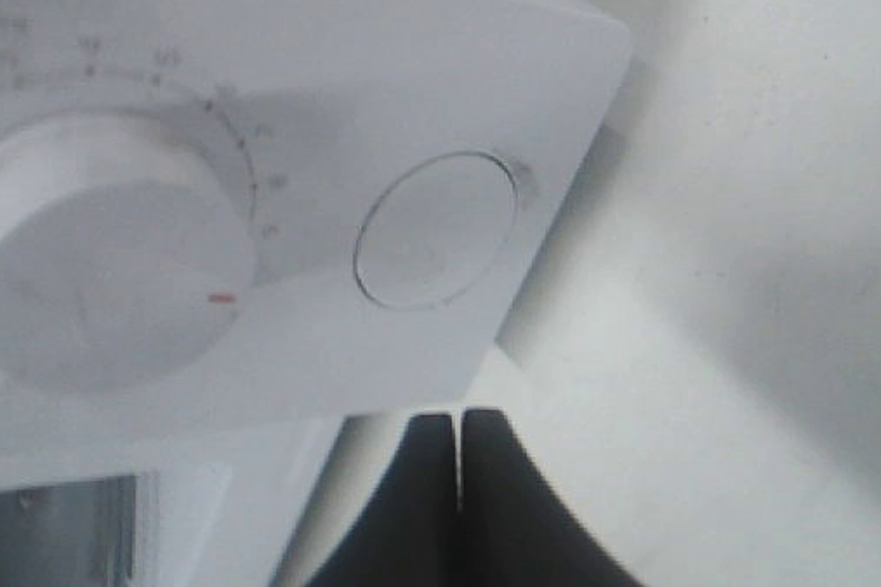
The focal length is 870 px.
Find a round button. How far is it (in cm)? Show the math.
Location: (438, 230)
Opposite edges: (370, 296), (503, 163)
Apparent size = sqrt((503 - 370)**2 + (296 - 163)**2) = 188 px
True size ~ 3.4 cm
Depth = focal length * true size / apparent size = 870 * 3.4 / 188 = 15.7 cm
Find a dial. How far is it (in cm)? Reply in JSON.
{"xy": [99, 256], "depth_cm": 11.0}
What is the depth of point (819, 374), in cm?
14.9
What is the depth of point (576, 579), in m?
0.077
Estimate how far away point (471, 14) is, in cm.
13.6
